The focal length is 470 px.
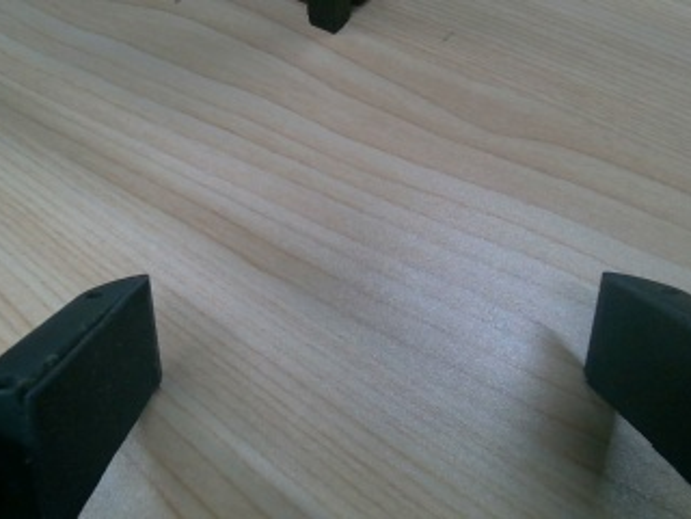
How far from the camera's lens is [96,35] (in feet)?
0.470

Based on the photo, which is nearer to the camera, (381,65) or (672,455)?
(672,455)

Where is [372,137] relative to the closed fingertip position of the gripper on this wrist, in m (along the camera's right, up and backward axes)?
(0.003, 0.041, -0.014)

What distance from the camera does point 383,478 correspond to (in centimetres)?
8.9

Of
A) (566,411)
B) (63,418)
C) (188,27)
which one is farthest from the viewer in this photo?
(188,27)

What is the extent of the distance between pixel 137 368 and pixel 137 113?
0.269 feet

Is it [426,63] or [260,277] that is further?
[426,63]

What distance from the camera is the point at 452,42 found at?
14.6 cm

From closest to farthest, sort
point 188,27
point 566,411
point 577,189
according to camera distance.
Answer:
point 566,411 → point 577,189 → point 188,27

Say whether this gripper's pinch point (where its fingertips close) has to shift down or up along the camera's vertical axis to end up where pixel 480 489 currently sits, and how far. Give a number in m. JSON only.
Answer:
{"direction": "down", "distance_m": 0.035}

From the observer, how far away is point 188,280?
106mm

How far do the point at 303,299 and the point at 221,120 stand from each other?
0.192 ft

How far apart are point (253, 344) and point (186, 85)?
81 mm

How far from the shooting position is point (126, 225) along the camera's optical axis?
112 millimetres

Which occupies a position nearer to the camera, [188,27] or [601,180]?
[601,180]

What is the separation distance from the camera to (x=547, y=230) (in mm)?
115

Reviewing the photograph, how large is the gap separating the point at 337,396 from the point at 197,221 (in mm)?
54

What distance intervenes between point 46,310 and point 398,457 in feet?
0.270

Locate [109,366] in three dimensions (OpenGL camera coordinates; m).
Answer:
(-0.036, -0.016, -0.069)

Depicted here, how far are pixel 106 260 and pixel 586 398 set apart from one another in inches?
4.31

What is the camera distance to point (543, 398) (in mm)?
97

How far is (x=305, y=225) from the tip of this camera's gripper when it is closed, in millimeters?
22

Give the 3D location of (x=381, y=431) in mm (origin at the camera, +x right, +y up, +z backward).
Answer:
(7, -34, -93)

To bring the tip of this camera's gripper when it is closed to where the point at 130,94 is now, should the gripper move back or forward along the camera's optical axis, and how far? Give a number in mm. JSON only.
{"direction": "forward", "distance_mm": 20}

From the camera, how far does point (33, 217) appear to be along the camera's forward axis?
11.2 cm

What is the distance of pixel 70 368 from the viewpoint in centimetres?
6.0

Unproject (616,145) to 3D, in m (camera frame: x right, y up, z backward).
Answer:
(0.072, 0.030, -0.128)
